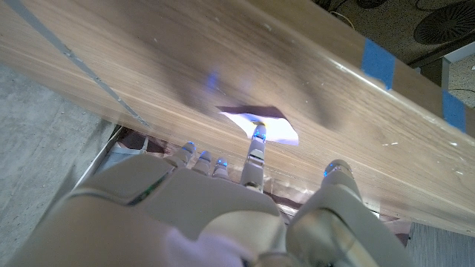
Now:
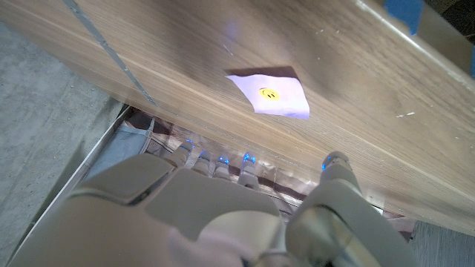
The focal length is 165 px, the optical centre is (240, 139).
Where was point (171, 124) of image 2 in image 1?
[165, 143]
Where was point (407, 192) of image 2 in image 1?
[400, 200]
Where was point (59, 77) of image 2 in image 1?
[49, 105]
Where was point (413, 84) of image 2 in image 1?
[394, 123]
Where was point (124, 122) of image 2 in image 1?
[117, 144]
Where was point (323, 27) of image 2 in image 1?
[309, 80]
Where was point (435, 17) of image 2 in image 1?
[406, 72]
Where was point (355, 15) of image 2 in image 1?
[337, 74]
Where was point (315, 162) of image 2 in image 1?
[310, 175]
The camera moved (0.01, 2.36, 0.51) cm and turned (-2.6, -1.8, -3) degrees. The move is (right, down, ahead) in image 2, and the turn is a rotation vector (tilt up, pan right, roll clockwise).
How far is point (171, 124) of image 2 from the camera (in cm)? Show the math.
Match in image 1: (165, 143)
Lens distortion: small
Without the rotation = (165, 143) rotated by (2.6, 1.8, 3) degrees = (171, 132)
Shift in y = 132 - 124 = 8 px, too small to triangulate
Estimated depth: about 74.7 cm
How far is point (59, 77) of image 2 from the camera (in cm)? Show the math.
Match in image 1: (49, 105)
Lens distortion: small, but non-square pixels can throw off triangulation
Estimated depth: about 44.4 cm
